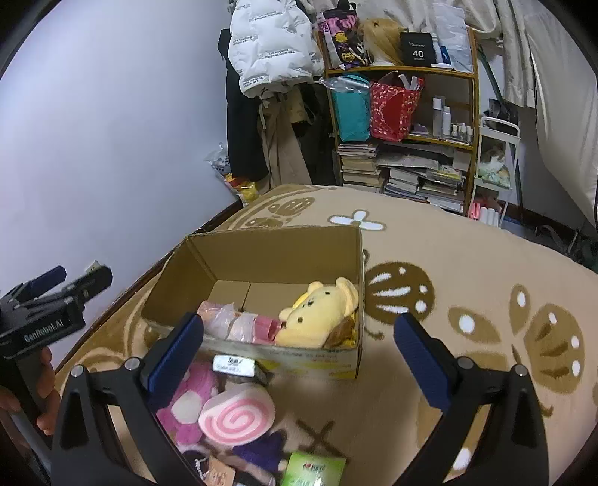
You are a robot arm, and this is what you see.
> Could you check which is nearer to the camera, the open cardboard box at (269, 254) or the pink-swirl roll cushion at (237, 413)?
The pink-swirl roll cushion.
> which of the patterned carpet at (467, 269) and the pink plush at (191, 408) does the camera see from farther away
The patterned carpet.
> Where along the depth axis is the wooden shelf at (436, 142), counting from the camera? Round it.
Approx. 79 cm.
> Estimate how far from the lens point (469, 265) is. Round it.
Approx. 31 cm.
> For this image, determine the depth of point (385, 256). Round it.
Approx. 36 cm.
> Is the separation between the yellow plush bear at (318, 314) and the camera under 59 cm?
Yes.
